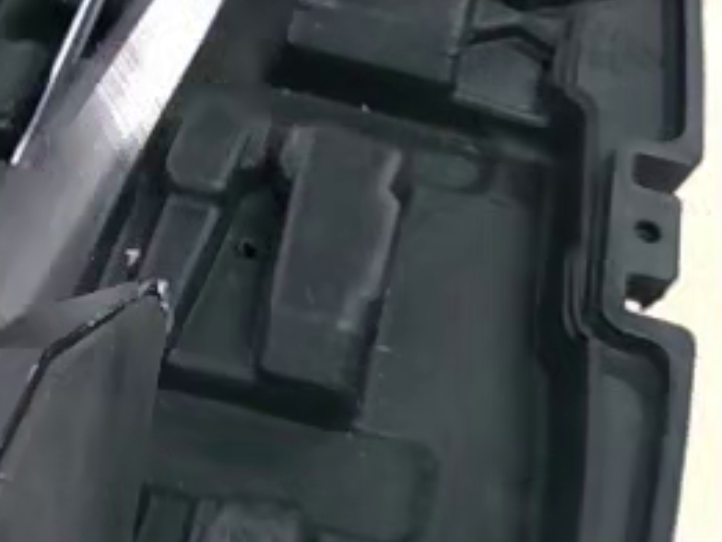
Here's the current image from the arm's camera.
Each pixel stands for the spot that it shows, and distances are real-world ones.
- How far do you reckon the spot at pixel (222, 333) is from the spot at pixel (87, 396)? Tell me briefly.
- Approximately 4.1 inches.
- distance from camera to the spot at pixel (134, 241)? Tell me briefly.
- Estimated at 7.5 inches.
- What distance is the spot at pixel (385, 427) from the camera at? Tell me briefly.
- About 7.5 inches from the camera.
